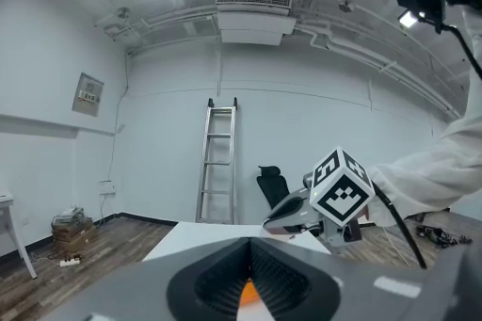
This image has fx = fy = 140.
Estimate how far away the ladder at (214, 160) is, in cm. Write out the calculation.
Physical span ≈ 38.6 cm
Opposite edges: (202, 160), (235, 161)
Apparent span = sqrt((235 - 202)^2 + (161 - 160)^2) = 33 px
Distance = focal length * physical span / apparent span = 140 * 38.6 / 33 = 163.8 cm
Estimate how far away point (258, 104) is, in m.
1.76
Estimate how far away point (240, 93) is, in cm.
174.4
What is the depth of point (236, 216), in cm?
186.7
